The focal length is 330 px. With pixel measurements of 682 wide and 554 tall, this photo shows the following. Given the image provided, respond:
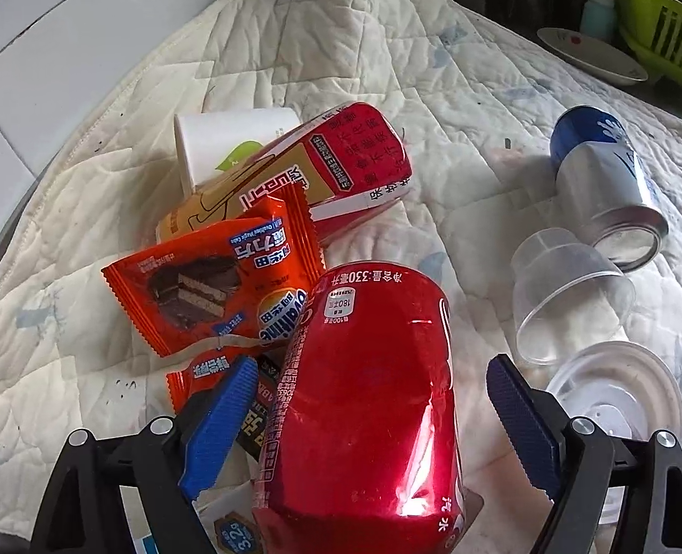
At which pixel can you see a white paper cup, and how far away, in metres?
[222, 139], 0.180 metres

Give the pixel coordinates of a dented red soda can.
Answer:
(365, 421)

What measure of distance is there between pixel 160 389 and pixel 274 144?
0.164 meters

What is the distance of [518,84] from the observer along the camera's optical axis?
0.869 feet

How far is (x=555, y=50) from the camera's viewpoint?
11.14 inches

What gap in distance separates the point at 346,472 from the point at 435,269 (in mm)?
138

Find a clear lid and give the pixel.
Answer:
(621, 400)

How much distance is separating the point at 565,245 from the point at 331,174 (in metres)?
0.119

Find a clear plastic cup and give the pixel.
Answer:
(567, 299)

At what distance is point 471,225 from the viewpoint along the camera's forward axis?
0.644 feet

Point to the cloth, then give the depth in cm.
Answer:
(477, 59), 28.0 cm

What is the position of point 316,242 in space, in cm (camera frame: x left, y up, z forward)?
(1.2, 1.6, 15.6)

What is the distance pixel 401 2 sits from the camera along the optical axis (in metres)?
0.270

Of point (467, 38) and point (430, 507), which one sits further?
point (467, 38)

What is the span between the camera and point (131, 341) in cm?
19.9

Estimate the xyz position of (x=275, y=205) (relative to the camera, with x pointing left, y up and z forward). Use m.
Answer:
(0.030, 0.032, 0.144)

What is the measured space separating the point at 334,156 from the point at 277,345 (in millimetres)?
98

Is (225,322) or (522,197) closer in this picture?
(225,322)

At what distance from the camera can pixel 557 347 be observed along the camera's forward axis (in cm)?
14.7

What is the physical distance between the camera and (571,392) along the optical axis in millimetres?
132

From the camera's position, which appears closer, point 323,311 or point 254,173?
point 323,311

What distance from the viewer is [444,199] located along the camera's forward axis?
0.211m
